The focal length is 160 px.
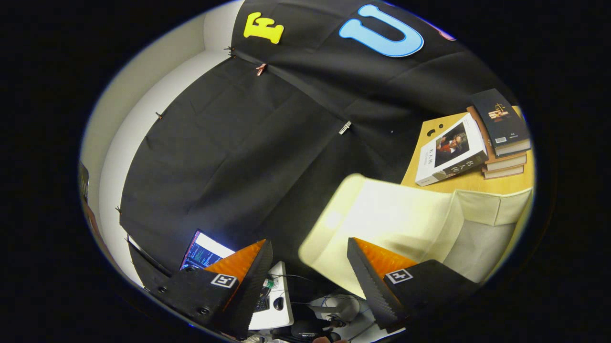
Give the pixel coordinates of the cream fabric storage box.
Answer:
(482, 224)

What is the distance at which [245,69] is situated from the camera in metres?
0.830

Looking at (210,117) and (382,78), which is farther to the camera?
(210,117)

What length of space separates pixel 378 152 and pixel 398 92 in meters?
0.502

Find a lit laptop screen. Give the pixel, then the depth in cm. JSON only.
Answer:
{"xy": [205, 252], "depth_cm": 53.7}

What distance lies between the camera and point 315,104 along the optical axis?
918 millimetres

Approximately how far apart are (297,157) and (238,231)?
1.940 ft

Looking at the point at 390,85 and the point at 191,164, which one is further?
the point at 191,164

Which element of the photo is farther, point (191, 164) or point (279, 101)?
point (279, 101)

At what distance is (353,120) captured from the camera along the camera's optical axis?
3.010 ft

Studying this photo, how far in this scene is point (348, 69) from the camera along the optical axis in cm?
59.1

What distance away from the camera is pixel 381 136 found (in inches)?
34.66

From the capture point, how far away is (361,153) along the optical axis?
949 millimetres

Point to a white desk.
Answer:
[277, 305]

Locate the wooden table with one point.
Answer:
(477,183)

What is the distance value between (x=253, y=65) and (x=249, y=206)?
46.71 inches

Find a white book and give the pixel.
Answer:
[450,149]

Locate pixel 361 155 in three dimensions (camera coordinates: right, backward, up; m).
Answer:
(0.328, -0.949, 0.161)

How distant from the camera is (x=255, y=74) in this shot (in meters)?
0.845

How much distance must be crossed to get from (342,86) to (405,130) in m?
0.457

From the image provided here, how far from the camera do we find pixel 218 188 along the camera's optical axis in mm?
764

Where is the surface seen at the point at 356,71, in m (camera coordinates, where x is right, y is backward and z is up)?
(0.232, -0.574, 0.604)
